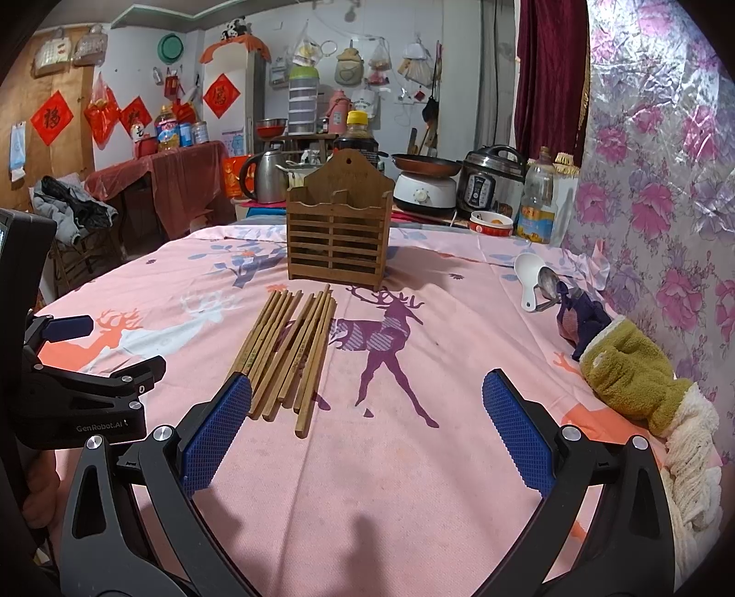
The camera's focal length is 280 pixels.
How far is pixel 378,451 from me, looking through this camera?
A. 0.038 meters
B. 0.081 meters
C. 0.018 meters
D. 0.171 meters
D
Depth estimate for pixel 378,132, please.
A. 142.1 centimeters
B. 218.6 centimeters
B
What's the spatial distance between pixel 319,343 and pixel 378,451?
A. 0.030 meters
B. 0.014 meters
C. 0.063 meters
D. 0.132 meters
D
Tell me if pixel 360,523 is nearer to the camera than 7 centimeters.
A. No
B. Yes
A
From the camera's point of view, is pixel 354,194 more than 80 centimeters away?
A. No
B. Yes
A
